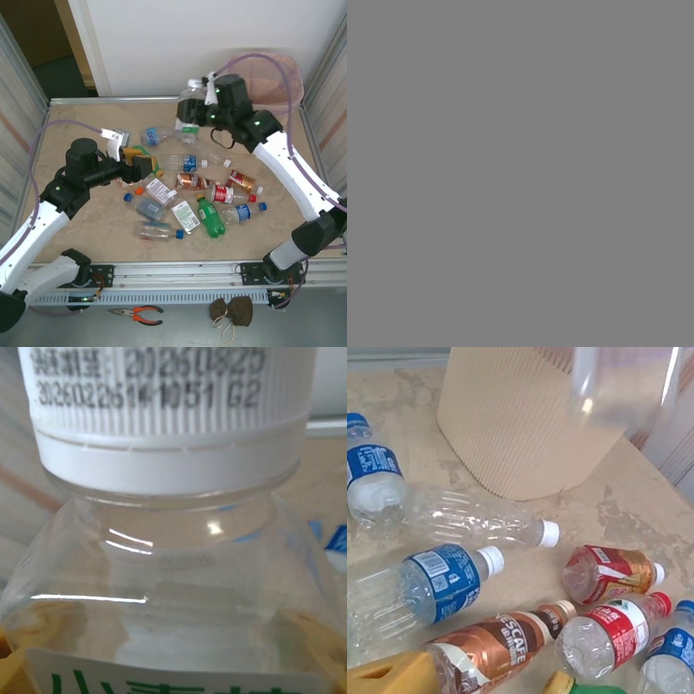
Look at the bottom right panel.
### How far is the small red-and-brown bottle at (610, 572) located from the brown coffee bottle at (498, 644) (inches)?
My estimate is 6.3 inches.

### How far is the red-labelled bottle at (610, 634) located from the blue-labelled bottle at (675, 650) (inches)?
My estimate is 3.7 inches.

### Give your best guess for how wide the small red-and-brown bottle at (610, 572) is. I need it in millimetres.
About 54 millimetres, judging by the image.

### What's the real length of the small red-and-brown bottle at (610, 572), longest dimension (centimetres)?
Estimated 11.1 centimetres.

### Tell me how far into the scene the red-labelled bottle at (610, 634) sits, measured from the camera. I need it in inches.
That's 15.4 inches.

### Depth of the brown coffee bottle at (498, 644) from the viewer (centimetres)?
The depth is 34.4 centimetres.

